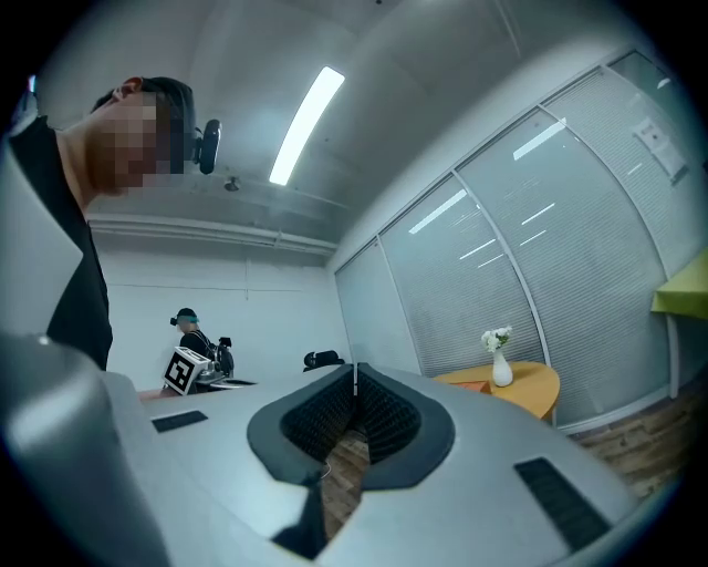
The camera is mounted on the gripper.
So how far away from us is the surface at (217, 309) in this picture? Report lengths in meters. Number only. 1.81
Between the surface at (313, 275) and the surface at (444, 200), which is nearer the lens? surface at (444, 200)
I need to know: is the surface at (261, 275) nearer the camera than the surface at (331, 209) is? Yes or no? Yes
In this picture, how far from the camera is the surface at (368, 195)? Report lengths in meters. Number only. 2.21
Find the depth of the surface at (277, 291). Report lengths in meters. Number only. 2.38
